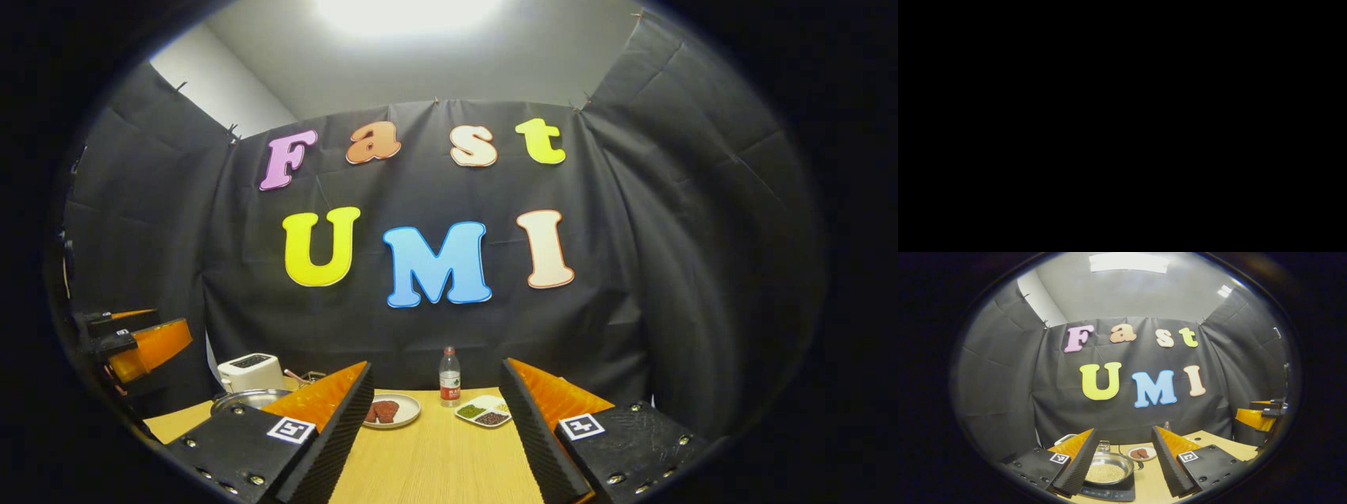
[request] Estimate how far from the lens the toaster @ (250, 371) is.
[reply] The camera is 0.477 metres from the toaster @ (250, 371).
[request] Estimate the distance between the camera and the surface at (258, 187).
[reply] 0.907 metres.
[request] Can you tell how far the surface at (571, 198) is from the camera?
[reply] The camera is 0.849 metres from the surface at (571, 198).
